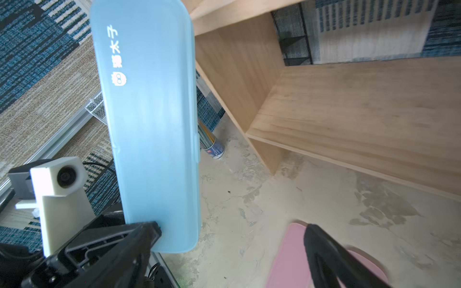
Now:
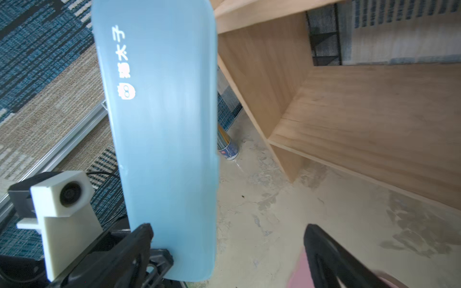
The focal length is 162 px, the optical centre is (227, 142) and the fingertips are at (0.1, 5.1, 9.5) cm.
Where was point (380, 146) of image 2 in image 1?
[337, 131]
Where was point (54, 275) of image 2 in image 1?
[51, 250]
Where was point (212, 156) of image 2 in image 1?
[192, 138]
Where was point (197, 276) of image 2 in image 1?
[183, 246]
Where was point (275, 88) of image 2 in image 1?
[249, 86]
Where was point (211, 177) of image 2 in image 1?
[192, 156]
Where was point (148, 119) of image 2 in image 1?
[137, 105]
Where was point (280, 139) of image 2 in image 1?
[256, 132]
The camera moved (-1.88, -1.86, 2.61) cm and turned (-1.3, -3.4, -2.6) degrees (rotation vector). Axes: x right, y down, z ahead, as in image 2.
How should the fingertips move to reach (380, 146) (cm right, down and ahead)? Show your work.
Match in image 1: (337, 131)
Lens distortion: small
Corrected for the turn = (337, 131) rotated by (1.3, 3.4, 2.6) degrees = (352, 132)
Shift in x = 352 - 380 = -28 px
Pixels from centre = 352 - 227 = 125 px
Depth = (focal length × move right - pixels from centre × move ahead) / shift = (162 × (-1.88) - 125 × 2.61) / (-28) = (-304.56 - 326.25) / (-28) = -630.81 / (-28) = 22.5 cm
Right of the camera = (x - centre x) × depth / focal length = (380 - 227) × 22.5 / 162 = 21.2 cm
Down from the camera = (y - centre y) × depth / focal length = (146 - 142) × 22.5 / 162 = 0.6 cm
Offset = (right, down, depth) - fingertips = (21.2, 0.6, 22.5) - (0.1, 5.1, 9.5) = (21.1, -4.5, 13.0) cm
Between the fingers? no
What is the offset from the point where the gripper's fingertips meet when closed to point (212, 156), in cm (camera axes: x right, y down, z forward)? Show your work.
Match in image 1: (192, 138)
Lens distortion: small
Corrected for the turn = (192, 138) rotated by (1.3, 3.4, 2.6) degrees = (202, 133)
Shift in y = 133 - 156 = -23 px
Pixels from centre = 133 - 142 = -9 px
Depth = (focal length × move down - pixels from centre × move ahead) / shift = (162 × (-1.86) - (-9) × 2.61) / (-23) = (-301.32 - (-23.49)) / (-23) = -277.83 / (-23) = 12.1 cm
Right of the camera = (x - centre x) × depth / focal length = (212 - 227) × 12.1 / 162 = -1.1 cm
Down from the camera = (y - centre y) × depth / focal length = (156 - 142) × 12.1 / 162 = 1.0 cm
Offset = (right, down, depth) - fingertips = (-1.1, 1.0, 12.1) - (0.1, 5.1, 9.5) = (-1.2, -4.1, 2.6) cm
Between the fingers? no
